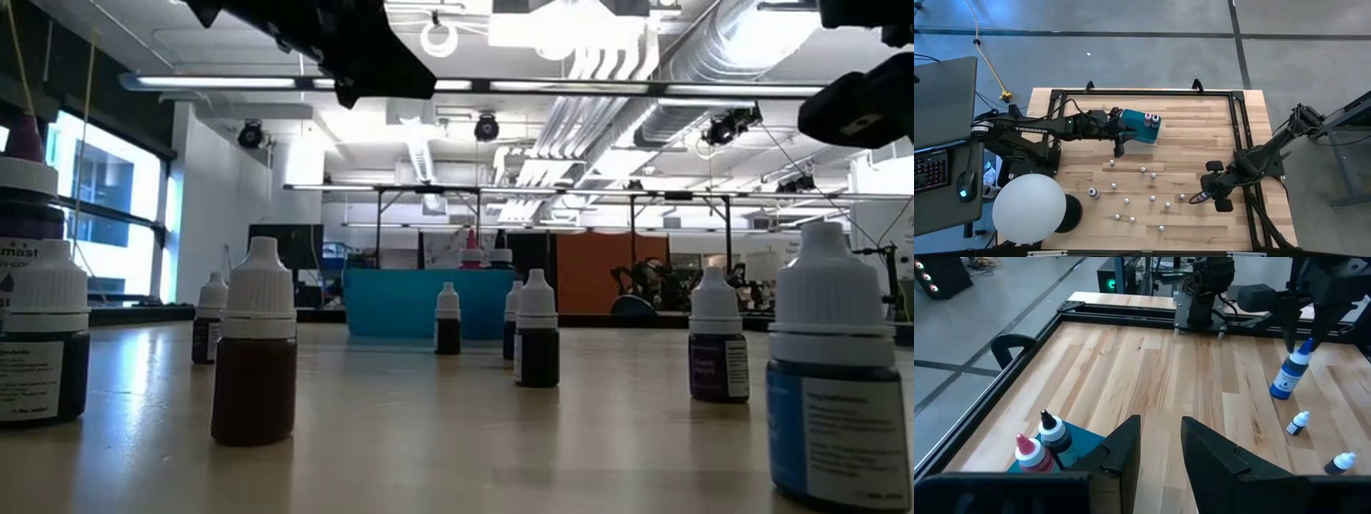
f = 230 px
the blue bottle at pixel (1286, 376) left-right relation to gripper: Right
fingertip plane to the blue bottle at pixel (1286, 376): 27 centimetres
